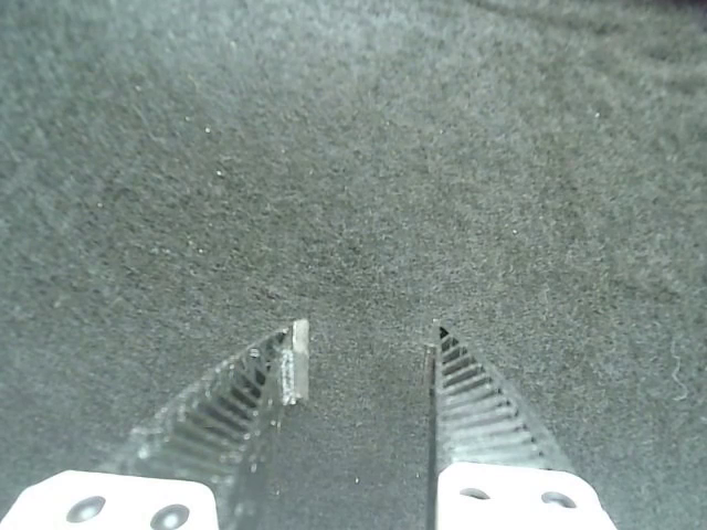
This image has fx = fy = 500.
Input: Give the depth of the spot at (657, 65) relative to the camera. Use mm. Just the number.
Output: 150
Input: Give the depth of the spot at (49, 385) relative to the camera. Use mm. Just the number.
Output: 148
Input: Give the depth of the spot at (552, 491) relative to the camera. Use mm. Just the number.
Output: 73
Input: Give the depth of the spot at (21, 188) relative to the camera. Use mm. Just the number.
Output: 143
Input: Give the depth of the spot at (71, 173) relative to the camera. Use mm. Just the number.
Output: 143
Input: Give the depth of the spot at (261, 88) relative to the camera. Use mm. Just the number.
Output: 145
